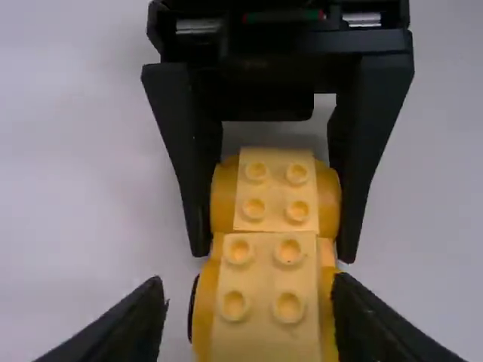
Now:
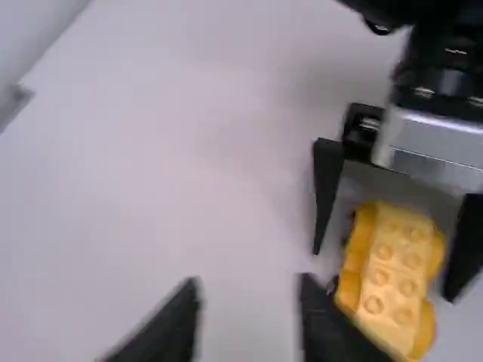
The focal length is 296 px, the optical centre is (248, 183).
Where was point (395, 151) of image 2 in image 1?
moved
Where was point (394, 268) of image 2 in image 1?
[270, 230]
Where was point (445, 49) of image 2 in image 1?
moved
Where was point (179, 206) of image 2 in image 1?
out of view
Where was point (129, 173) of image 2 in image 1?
out of view
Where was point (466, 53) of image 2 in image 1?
moved
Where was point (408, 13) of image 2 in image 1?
moved
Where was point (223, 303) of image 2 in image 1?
out of view
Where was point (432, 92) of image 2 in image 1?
moved
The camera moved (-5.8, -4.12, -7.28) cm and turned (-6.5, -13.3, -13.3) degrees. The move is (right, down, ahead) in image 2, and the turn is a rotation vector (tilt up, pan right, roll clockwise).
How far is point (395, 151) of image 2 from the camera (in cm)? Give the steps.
In image 1: it moved, so can't triangulate
Depth ≈ 12.5 cm
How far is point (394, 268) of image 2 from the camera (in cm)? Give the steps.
In image 1: (270, 230)
Lens distortion: small
Without the rotation = (270, 230) rotated by (6.5, 13.3, 13.3) degrees = (332, 209)
Parallax in x = 332 − 394 = -62 px
Pixels from centre = 332 − 248 = 84 px
Depth = (focal length × move right − pixels from centre × move ahead) ÷ parallax = (296 × (-5.8) − 84 × (-7.28)) ÷ (-62) = (-1716.8 − (-611.52)) ÷ (-62) = -1105.28 ÷ (-62) = 17.8 cm
